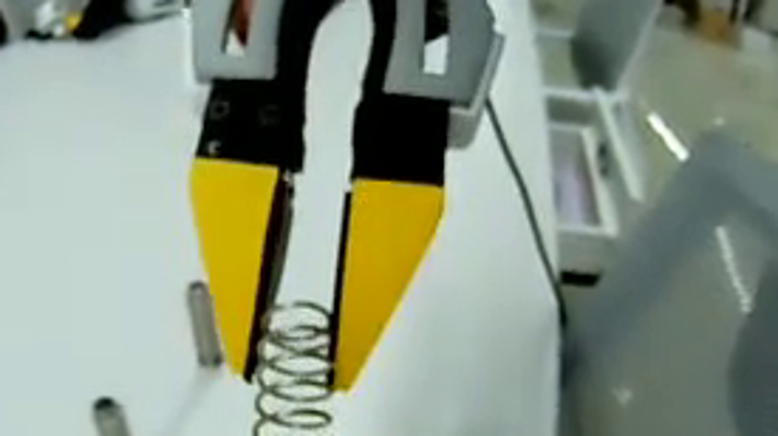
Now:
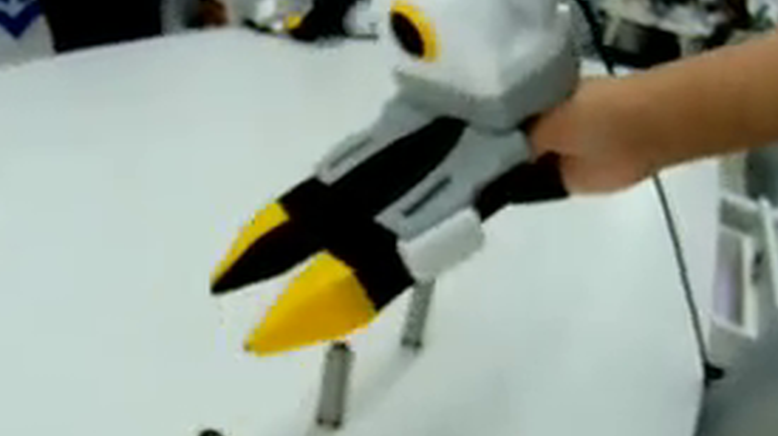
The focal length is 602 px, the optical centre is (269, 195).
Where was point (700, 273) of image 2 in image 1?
[538, 184]
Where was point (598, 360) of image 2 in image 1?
[432, 318]
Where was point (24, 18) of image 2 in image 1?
out of view
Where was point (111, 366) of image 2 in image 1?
out of view
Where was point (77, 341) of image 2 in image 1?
out of view
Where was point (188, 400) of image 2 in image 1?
out of view
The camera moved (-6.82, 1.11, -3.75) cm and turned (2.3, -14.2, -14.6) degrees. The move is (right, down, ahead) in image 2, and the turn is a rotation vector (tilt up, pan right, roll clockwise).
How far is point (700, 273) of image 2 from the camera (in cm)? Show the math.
Match in image 1: (538, 184)
Lens distortion: too large to triangulate
Estimated depth ~ 48.4 cm
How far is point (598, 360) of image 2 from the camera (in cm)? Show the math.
Match in image 1: (432, 318)
Lens distortion: too large to triangulate
Estimated depth ~ 37.5 cm
